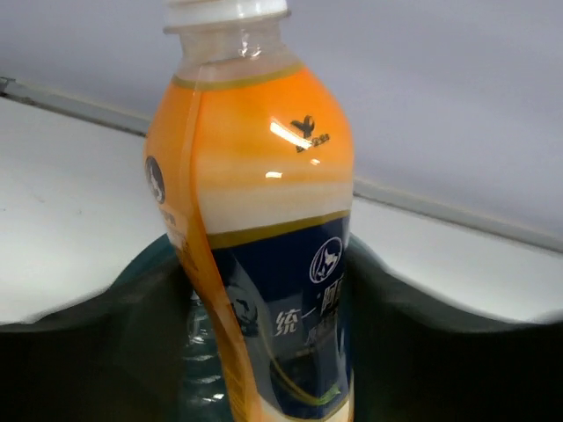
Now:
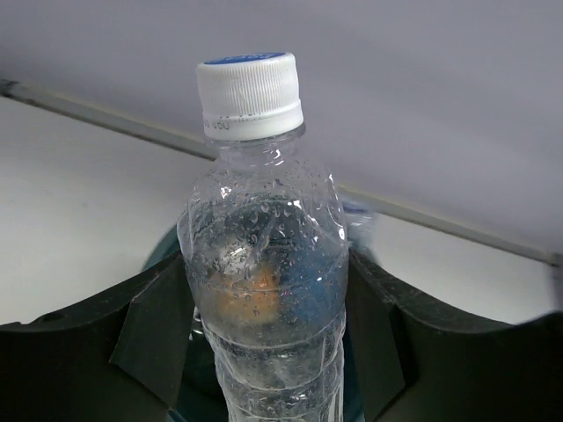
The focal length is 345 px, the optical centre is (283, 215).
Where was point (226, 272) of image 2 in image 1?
moved
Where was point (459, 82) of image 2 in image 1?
[520, 57]
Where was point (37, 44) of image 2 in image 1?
[21, 35]
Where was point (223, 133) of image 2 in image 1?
moved
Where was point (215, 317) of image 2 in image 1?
moved
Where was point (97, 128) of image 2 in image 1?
[95, 127]
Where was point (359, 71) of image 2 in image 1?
[387, 49]
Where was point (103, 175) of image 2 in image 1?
[100, 179]
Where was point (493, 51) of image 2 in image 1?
out of view
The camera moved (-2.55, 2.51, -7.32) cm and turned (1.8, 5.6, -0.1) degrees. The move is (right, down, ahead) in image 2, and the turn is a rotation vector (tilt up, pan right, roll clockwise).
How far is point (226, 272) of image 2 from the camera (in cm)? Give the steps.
Same point in image 1: it moved, so can't triangulate
Depth by eye: about 11.3 cm
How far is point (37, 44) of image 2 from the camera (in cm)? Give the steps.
Same point in image 1: (21, 35)
Lens distortion: small
With the camera's turn undone = (21, 35) rotated by (-1.8, -5.6, 0.1) degrees = (-31, 34)
Shift in x = -31 - 37 = -68 px
Pixels from centre = -31 - 283 = -314 px
Depth = (focal length * move right - pixels from centre * move ahead) / shift = (345 * (-2.55) - (-314) * (-7.32)) / (-68) = (-879.75 - 2298.48) / (-68) = -3178.23 / (-68) = 46.7 cm
